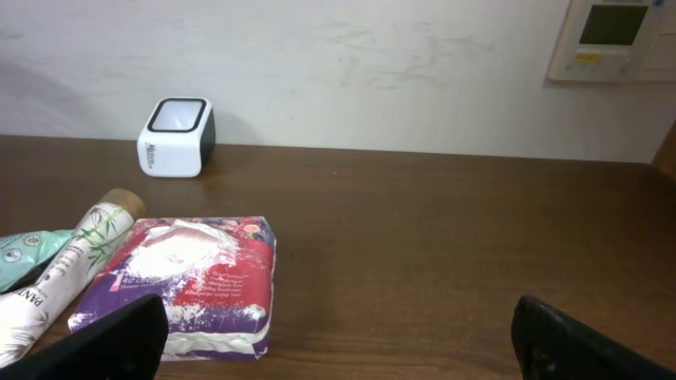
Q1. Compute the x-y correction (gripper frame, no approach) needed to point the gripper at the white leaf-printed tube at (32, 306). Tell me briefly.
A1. It's 23.0 cm to the left and 11.7 cm down.

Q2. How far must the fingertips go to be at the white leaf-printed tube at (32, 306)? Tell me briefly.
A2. It measures 28.6 cm.

